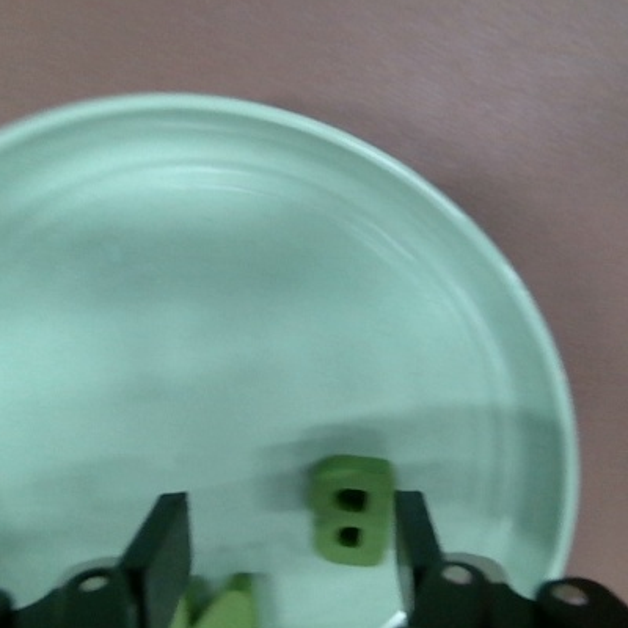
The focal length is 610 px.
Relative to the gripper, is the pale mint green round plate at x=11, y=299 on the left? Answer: yes
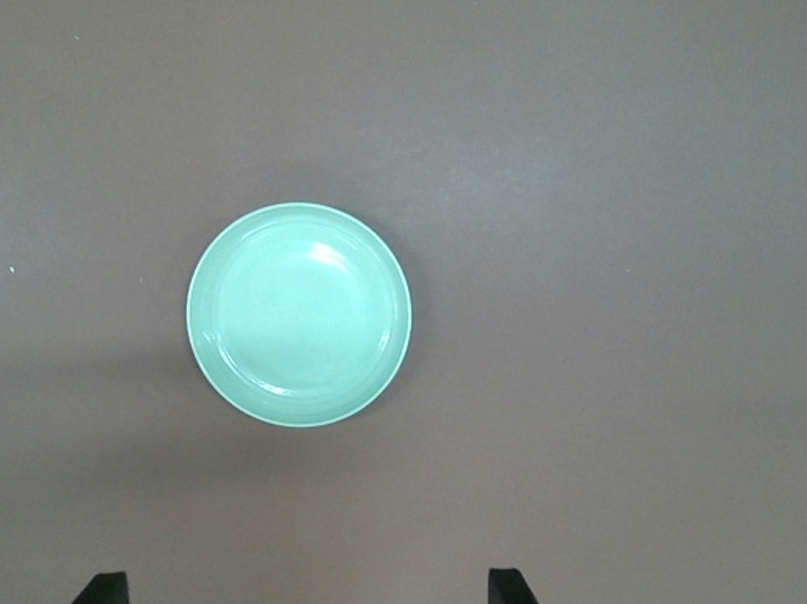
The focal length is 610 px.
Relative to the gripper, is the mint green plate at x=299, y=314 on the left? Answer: yes
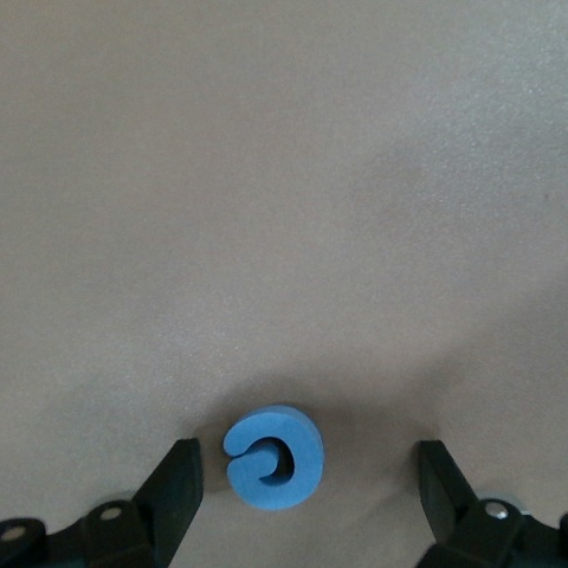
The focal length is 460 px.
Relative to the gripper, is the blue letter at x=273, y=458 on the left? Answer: yes
